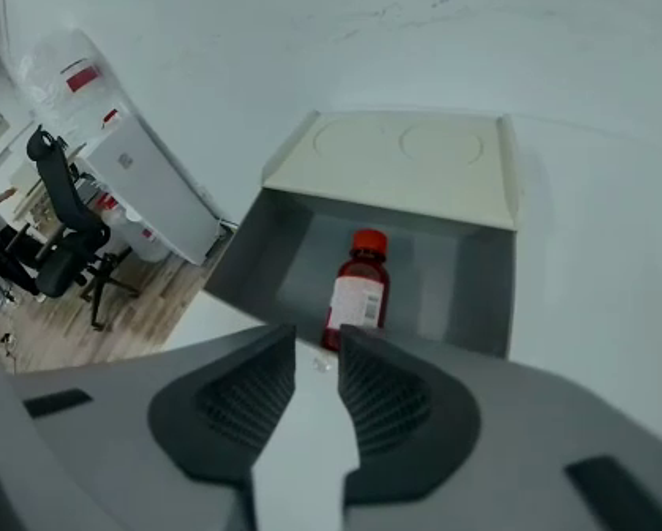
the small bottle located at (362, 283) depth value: 7.7 in
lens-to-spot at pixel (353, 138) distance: 9.4 in
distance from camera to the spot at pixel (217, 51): 13.7 in
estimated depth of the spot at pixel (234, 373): 2.8 in
